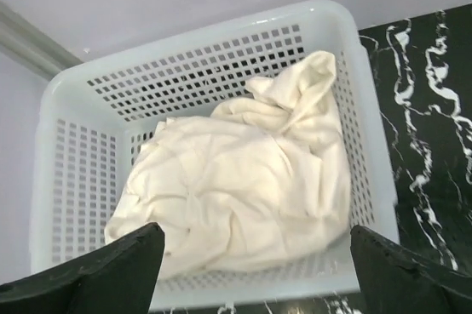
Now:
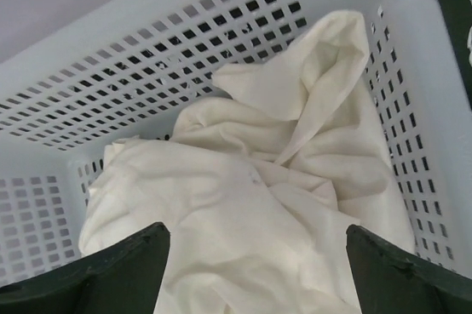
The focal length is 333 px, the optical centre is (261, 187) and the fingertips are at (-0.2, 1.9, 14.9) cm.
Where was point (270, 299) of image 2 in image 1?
[260, 212]
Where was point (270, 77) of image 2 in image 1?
[281, 81]
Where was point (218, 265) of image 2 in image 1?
[230, 190]
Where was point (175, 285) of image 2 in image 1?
[201, 196]
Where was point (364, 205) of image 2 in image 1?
[325, 153]
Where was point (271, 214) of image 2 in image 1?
[273, 152]
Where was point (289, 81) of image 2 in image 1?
[291, 84]
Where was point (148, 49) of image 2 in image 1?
[205, 59]
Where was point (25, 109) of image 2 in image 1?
[119, 83]
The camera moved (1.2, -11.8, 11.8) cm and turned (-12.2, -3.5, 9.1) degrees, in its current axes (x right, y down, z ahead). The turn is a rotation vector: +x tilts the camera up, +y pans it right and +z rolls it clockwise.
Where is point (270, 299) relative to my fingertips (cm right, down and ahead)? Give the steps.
Same point in image 1: (260, 212)
Lens distortion: small
With the camera's turn undone = (260, 212) rotated by (12.2, 3.5, -9.1) degrees = (279, 139)
Parallax in y = 139 − 299 = -160 px
Pixels from centre = 139 − 187 = -48 px
Depth = (focal length × move down − pixels from centre × move ahead) ÷ parallax = (333 × (-11.8) − (-48) × 11.8) ÷ (-160) = (-3929.4 − (-566.4)) ÷ (-160) = -3363 ÷ (-160) = 21.0 cm
Right of the camera = (x − centre x) × depth ÷ focal length = (270 − 261) × 21.0 ÷ 333 = 0.6 cm
Down from the camera = (y − centre y) × depth ÷ focal length = (299 − 187) × 21.0 ÷ 333 = 7.1 cm
Offset = (right, down, depth) − fingertips = (0.6, 7.1, 21.0) − (-0.2, 1.9, 14.9) = (0.8, 5.2, 6.1) cm
Would closing now pinch that exact spot? no
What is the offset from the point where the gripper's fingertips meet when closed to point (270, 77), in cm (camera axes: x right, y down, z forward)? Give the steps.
Same point in image 1: (281, 81)
Lens distortion: small
With the camera's turn undone = (281, 81) rotated by (12.2, 3.5, -9.1) degrees = (280, -8)
Parallax in y = -8 − 77 = -85 px
Pixels from centre = -8 − 187 = -195 px
Depth = (focal length × move down − pixels from centre × move ahead) ÷ parallax = (333 × (-11.8) − (-195) × 11.8) ÷ (-85) = (-3929.4 − (-2301)) ÷ (-85) = -1628.4 ÷ (-85) = 19.2 cm
Right of the camera = (x − centre x) × depth ÷ focal length = (270 − 261) × 19.2 ÷ 333 = 0.5 cm
Down from the camera = (y − centre y) × depth ÷ focal length = (77 − 187) × 19.2 ÷ 333 = -6.3 cm
Offset = (right, down, depth) − fingertips = (0.5, -6.3, 19.2) − (-0.2, 1.9, 14.9) = (0.7, -8.2, 4.3) cm
Would closing now pinch that exact spot? no
